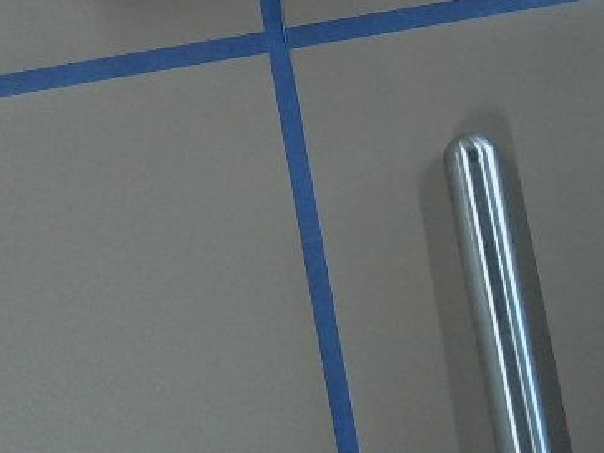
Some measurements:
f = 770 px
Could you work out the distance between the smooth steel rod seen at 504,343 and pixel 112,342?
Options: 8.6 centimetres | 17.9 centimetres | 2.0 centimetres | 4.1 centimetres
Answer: 17.9 centimetres
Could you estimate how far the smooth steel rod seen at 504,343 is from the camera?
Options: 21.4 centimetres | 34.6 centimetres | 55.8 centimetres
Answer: 34.6 centimetres
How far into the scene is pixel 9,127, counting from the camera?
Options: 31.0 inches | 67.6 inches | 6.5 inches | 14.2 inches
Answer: 14.2 inches
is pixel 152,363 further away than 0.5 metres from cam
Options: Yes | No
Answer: No
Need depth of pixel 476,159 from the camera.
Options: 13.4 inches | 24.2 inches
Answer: 13.4 inches
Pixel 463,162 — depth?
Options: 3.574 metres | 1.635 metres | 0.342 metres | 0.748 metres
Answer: 0.342 metres
